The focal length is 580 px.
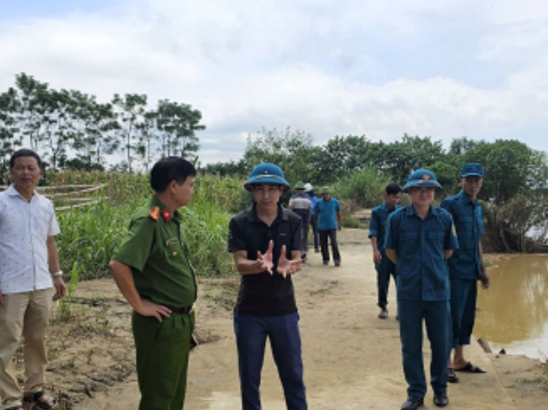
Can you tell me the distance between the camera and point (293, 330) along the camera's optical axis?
3.49 metres

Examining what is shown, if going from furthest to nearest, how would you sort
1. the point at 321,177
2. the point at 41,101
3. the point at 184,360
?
1. the point at 41,101
2. the point at 321,177
3. the point at 184,360

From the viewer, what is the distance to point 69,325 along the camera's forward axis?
6.11 metres

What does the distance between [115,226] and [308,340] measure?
4.71 m

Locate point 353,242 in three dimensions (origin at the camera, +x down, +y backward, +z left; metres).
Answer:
(1.12, -16.79, -2.35)

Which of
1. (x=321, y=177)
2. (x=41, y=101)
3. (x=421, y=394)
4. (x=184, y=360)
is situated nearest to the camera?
(x=184, y=360)

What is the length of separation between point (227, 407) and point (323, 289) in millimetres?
5282

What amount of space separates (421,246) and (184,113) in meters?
48.0

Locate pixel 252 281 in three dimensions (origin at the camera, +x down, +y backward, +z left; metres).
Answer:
(0.47, -3.50, 0.12)

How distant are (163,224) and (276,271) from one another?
730 mm

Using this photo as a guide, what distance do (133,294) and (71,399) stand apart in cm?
201

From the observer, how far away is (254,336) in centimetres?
347

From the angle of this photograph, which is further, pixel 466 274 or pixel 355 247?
pixel 355 247

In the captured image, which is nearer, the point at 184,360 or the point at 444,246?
the point at 184,360

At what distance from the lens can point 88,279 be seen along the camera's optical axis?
9.03 m

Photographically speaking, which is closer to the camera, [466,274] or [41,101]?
[466,274]

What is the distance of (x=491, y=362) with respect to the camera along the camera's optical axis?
227 inches

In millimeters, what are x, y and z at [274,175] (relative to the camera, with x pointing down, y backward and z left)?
(-169, -3448, -10)

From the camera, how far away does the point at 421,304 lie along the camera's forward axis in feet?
14.3

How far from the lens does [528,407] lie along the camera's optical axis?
4.42 m

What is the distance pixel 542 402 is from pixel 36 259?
3977mm

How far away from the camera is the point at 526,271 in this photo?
14662 mm

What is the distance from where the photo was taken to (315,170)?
1092 inches
